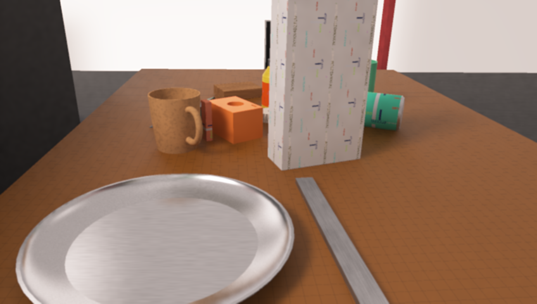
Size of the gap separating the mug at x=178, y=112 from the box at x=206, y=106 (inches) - 0.4 in
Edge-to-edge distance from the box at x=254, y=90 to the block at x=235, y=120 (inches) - 6.8 in
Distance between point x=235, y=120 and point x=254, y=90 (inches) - 12.1 in
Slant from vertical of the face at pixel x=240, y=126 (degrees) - 0 deg
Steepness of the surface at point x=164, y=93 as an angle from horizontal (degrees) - 88 deg
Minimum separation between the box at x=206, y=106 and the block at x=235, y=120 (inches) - 0.8 in
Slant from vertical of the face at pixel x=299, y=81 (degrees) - 0 deg
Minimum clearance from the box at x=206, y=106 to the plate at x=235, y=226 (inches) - 6.8 in
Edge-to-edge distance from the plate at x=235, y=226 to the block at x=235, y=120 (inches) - 6.6 in
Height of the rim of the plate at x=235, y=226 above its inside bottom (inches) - 0.6 in
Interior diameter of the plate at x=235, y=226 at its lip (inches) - 9.9 in
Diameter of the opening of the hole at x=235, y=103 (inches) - 1.2 in
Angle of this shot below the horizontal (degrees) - 22 deg
